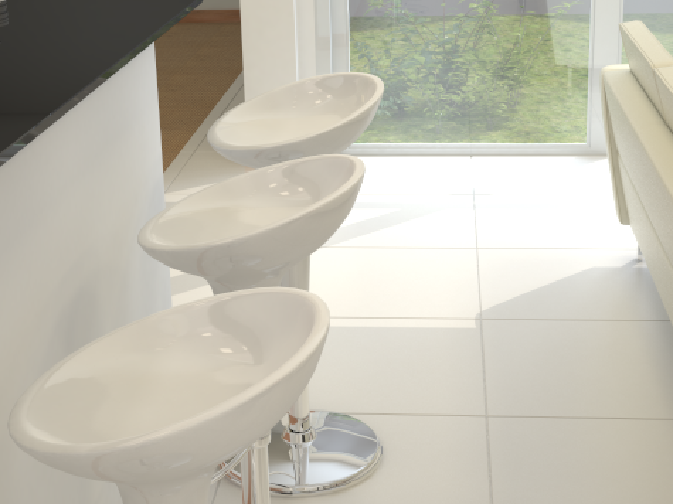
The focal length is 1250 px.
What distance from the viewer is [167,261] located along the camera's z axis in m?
2.29

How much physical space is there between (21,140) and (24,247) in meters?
0.38

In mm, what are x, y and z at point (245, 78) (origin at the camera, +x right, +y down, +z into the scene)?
(-434, -832, 5970)

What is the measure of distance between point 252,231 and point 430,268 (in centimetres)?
256

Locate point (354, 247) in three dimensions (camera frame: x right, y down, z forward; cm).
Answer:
(7, -2, 495)

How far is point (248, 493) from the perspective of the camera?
260 cm

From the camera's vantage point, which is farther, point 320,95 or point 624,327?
point 624,327

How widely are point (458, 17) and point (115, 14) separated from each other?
10.6 ft

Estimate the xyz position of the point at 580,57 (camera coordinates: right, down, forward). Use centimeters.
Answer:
(116, -93, 595)

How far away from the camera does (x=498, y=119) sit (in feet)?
20.0

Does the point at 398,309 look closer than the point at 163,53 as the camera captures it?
Yes

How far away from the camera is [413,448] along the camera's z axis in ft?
11.3

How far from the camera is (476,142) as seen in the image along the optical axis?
6141mm

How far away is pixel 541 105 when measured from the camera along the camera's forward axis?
605cm

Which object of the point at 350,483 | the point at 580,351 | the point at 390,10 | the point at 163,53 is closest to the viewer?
the point at 350,483

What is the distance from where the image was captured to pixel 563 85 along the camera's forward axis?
6.01m

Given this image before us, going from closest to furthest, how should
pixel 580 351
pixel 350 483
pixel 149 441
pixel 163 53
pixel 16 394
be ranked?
pixel 149 441
pixel 16 394
pixel 350 483
pixel 580 351
pixel 163 53

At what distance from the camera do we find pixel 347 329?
4195mm

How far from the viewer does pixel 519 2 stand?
5886mm

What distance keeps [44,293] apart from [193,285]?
229 centimetres

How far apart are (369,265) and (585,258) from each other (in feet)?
2.70

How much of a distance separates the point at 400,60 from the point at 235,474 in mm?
3194
